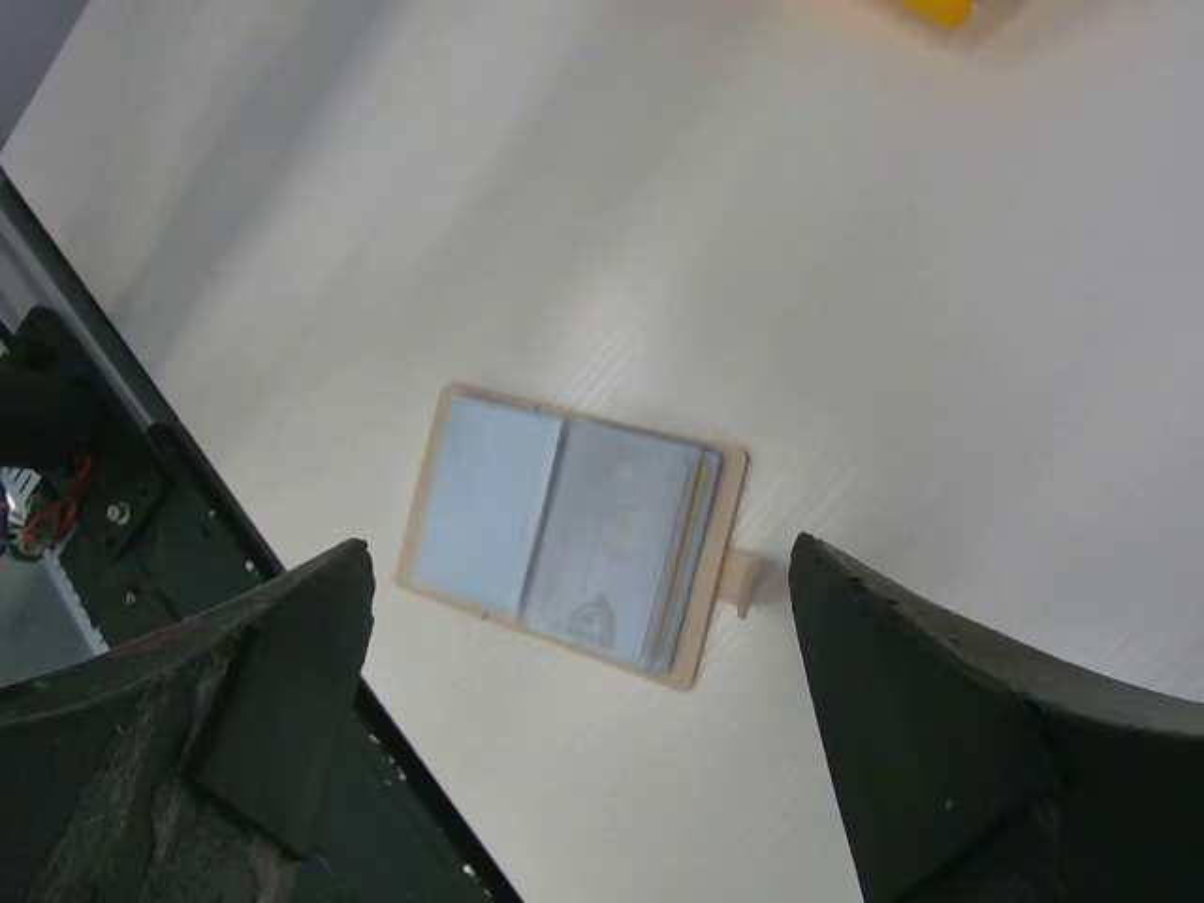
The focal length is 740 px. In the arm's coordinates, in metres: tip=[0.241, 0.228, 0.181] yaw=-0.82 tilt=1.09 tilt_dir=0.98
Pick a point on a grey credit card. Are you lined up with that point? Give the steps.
Grey credit card: at (621, 550)
Where the gripper would land if lowered straight down: (748, 572)
Gap right in the image ≈ -0.053 m
Gap up in the image ≈ 0.009 m
Image right, in the arm's axes = (cos(yaw), sin(yaw)) = (cos(-0.82), sin(-0.82)) = (0.682, -0.731)
Image up, in the arm's axes = (-sin(yaw), cos(yaw)) = (0.731, 0.682)
Move = gap right · image right + gap up · image up = -0.053 · (0.682, -0.731) + 0.009 · (0.731, 0.682) = (-0.030, 0.045) m
Target = tip + move = (0.241, 0.228) + (-0.030, 0.045) = (0.211, 0.273) m
Length of the move = √((-0.030)² + 0.045²) = 0.054 m
Lined up (within 0.02 m)? 0.054 ≥ 0.02, so no
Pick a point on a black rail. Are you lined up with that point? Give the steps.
Black rail: at (226, 546)
Where the gripper would land if lowered straight down: (748, 572)
Gap right in the image ≈ -0.299 m
Gap up in the image ≈ 0.014 m
Image right, in the arm's axes = (cos(yaw), sin(yaw)) = (cos(-0.82), sin(-0.82)) = (0.682, -0.731)
Image up, in the arm's axes = (-sin(yaw), cos(yaw)) = (0.731, 0.682)
Move = gap right · image right + gap up · image up = -0.299 · (0.682, -0.731) + 0.014 · (0.731, 0.682) = (-0.194, 0.228) m
Target = tip + move = (0.241, 0.228) + (-0.194, 0.228) = (0.047, 0.456) m
Length of the move = √((-0.194)² + 0.228²) = 0.299 m
Lined up (within 0.02 m)? 0.299 ≥ 0.02, so no
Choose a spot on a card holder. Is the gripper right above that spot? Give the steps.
Card holder: at (493, 508)
Where the gripper would land if lowered straight down: (748, 572)
Gap right in the image ≈ -0.121 m
Gap up in the image ≈ 0.030 m
Image right, in the arm's axes = (cos(yaw), sin(yaw)) = (cos(-0.82), sin(-0.82)) = (0.682, -0.731)
Image up, in the arm's axes = (-sin(yaw), cos(yaw)) = (0.731, 0.682)
Move = gap right · image right + gap up · image up = -0.121 · (0.682, -0.731) + 0.030 · (0.731, 0.682) = (-0.061, 0.109) m
Target = tip + move = (0.241, 0.228) + (-0.061, 0.109) = (0.180, 0.337) m
Length of the move = √((-0.061)² + 0.109²) = 0.125 m
Lined up (within 0.02 m)? 0.125 ≥ 0.02, so no
